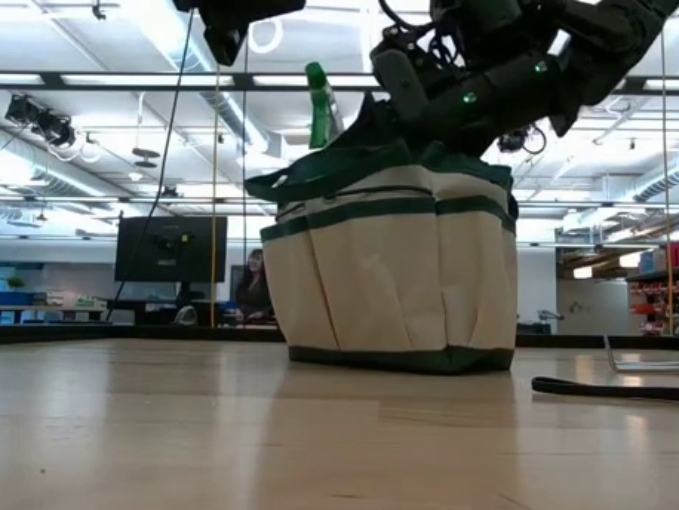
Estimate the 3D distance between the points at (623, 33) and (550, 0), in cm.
5.9
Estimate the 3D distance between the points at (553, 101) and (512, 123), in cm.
3.5
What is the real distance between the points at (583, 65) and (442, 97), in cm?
11.0
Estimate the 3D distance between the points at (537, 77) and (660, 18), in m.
0.104
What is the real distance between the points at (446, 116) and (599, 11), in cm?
13.3
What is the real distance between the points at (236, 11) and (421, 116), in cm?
21.0
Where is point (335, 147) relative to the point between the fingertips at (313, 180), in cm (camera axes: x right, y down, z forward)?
2.1, -1.9, -3.4
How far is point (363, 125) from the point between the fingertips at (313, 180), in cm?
6.8
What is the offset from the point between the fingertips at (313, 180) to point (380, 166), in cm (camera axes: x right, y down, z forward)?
5.5, -0.3, -4.1
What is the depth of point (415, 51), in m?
0.368
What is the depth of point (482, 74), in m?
0.375
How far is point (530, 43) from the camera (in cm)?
38.5
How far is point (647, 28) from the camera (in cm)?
36.5
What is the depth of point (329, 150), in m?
0.372
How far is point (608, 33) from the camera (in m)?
0.356
